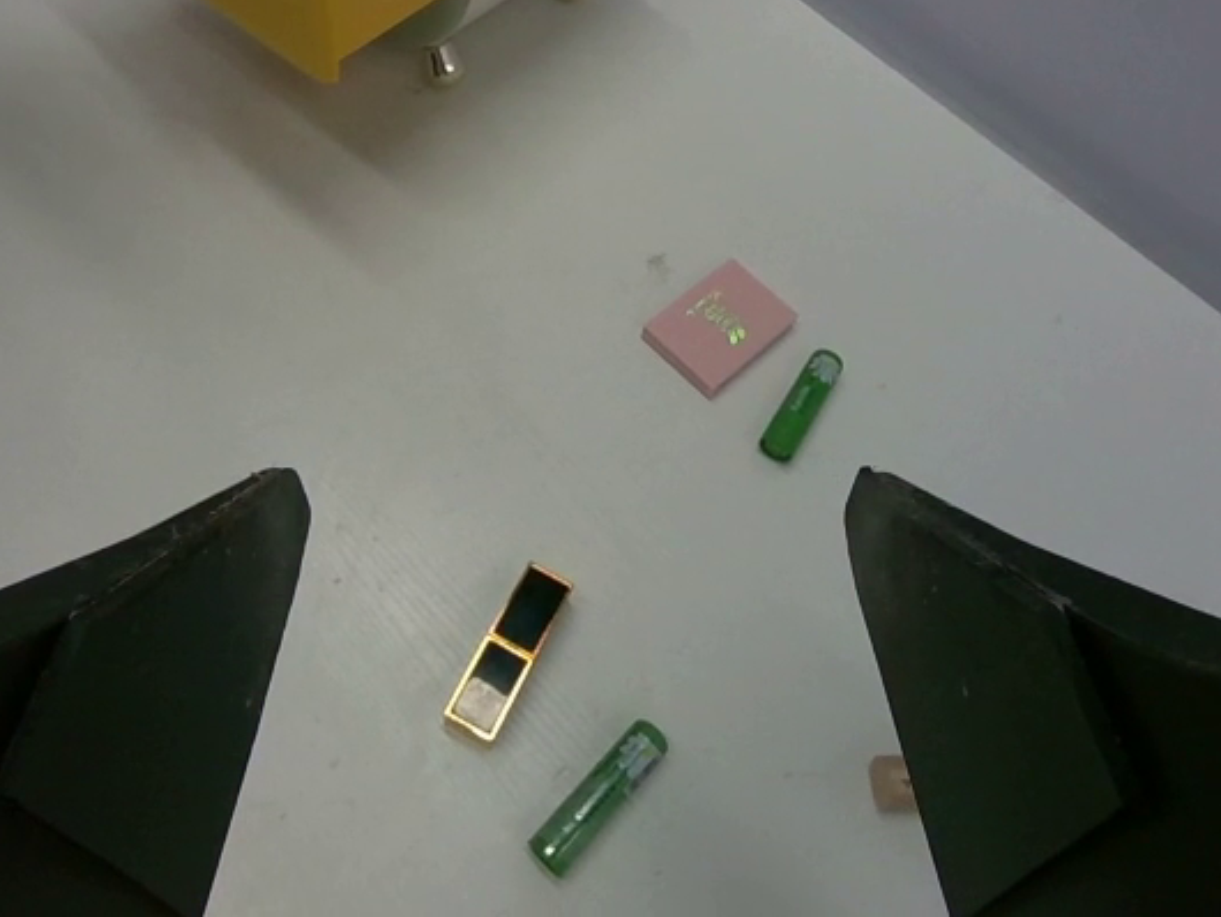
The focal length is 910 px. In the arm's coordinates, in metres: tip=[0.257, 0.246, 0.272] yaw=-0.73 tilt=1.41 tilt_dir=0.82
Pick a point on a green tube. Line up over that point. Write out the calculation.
Green tube: pixel (627, 766)
Going straight down, the gripper lands at: (500, 750)
Offset right in the picture ≈ 0.051 m
Offset up in the picture ≈ -0.006 m
Picture right, in the arm's axes = (cos(yaw), sin(yaw)) = (cos(-0.73), sin(-0.73)) = (0.745, -0.667)
Picture up, in the arm's axes = (-sin(yaw), cos(yaw)) = (0.667, 0.745)
Move = offset right · picture right + offset up · picture up = 0.051 · (0.745, -0.667) + (-0.006) · (0.667, 0.745) = (0.034, -0.038) m
New position = tip + move = (0.257, 0.246) + (0.034, -0.038) = (0.291, 0.208) m
Distance to move = √(0.034² + (-0.038)²) = 0.051 m
Lined up before moving (within 0.02 m)? 0.051 ≥ 0.02, so no
